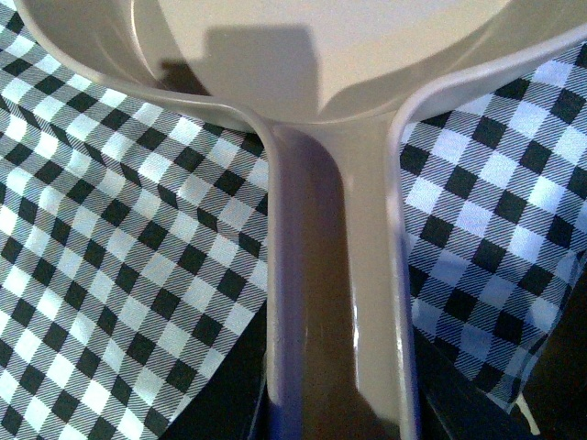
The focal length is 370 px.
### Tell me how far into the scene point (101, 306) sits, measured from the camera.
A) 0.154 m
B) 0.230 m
A

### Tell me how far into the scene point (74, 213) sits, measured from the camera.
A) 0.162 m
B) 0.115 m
A

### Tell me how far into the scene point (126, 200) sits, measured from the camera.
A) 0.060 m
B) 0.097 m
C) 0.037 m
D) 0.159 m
D

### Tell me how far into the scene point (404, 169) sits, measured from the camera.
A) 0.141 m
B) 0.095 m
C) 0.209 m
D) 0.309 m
A

